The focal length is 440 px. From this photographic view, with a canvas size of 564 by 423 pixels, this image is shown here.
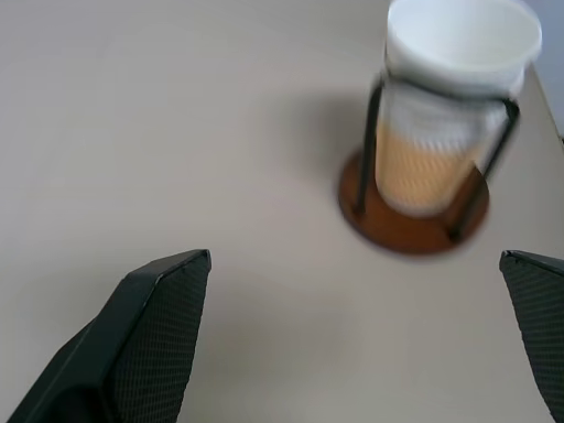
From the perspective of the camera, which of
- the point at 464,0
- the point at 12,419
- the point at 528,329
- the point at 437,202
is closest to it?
the point at 12,419

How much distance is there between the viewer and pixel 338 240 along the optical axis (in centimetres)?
28.5

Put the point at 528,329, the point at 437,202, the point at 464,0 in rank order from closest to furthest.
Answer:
1. the point at 528,329
2. the point at 464,0
3. the point at 437,202

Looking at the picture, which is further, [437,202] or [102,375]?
[437,202]

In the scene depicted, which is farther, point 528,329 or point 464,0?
point 464,0

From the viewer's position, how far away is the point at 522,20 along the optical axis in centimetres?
20.0

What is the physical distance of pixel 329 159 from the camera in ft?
1.06

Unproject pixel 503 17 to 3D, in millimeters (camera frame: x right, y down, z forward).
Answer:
(106, -94, 204)

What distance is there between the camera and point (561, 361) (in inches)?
2.93

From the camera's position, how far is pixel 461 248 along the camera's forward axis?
273 mm

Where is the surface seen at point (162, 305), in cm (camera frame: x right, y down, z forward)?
(-2.0, 1.6, 7.4)

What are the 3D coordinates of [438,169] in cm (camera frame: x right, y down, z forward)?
(9.1, -2.5, 24.8)

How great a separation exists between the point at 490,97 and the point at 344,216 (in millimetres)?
122

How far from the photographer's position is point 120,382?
6.1 cm

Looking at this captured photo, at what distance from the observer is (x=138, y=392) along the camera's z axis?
65mm

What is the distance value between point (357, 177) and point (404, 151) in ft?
0.21

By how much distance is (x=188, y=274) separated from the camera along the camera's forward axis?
89mm

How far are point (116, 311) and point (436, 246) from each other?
23.6 centimetres

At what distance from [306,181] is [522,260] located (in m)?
0.23

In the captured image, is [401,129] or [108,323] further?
[401,129]

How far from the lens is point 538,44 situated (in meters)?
0.19

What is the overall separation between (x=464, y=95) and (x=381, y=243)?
107mm

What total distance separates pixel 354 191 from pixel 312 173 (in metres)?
0.04
